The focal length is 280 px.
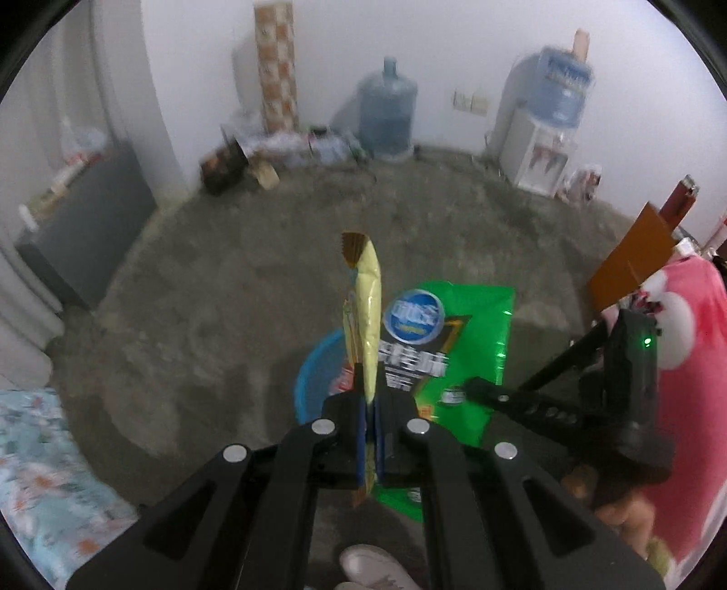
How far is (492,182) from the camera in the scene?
1.045 m

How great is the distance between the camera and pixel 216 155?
872 millimetres

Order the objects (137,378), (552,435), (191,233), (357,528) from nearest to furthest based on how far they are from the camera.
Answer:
1. (552,435)
2. (357,528)
3. (137,378)
4. (191,233)

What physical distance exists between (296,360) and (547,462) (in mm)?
650

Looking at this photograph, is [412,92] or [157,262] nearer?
[157,262]

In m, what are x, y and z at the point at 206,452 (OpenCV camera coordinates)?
(-0.341, 0.321, 0.478)

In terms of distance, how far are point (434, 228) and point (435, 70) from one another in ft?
2.547

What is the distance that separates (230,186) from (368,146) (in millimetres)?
598

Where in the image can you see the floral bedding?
[41, 459]

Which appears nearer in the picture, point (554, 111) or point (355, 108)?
point (554, 111)

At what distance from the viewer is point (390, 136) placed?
1.015m

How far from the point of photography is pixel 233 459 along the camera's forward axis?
6.1 centimetres

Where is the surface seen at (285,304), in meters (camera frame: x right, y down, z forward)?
(-0.194, -0.002, 0.683)

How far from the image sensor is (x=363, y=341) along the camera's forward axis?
0.102 metres

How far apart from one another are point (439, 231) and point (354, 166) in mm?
469

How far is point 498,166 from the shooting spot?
114.8 centimetres

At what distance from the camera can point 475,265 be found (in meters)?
0.773

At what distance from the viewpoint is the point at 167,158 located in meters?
0.807
